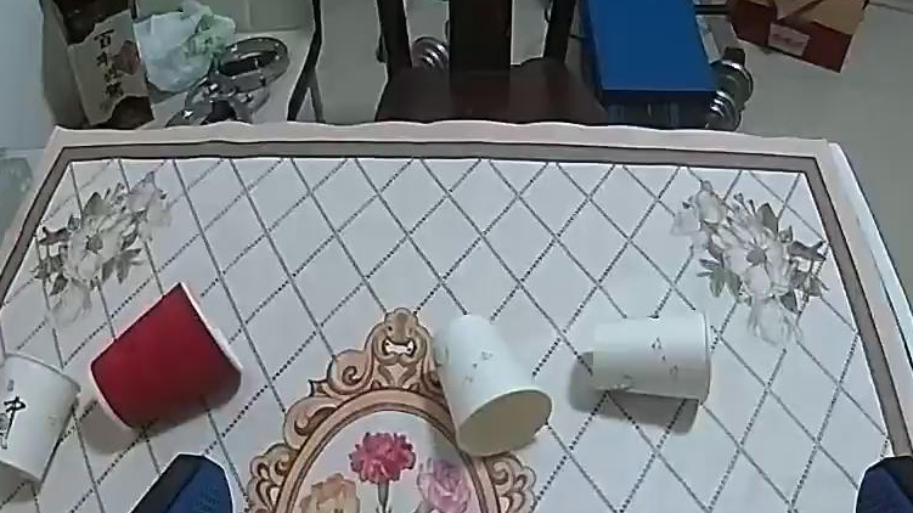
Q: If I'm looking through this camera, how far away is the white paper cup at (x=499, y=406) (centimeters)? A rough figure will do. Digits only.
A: 52
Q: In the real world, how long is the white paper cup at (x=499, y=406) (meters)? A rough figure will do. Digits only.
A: 0.10
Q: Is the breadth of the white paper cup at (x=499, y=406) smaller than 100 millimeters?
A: Yes
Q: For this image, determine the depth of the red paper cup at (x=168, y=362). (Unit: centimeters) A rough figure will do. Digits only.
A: 52
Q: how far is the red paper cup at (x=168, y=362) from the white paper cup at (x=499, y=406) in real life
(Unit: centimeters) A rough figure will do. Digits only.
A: 26
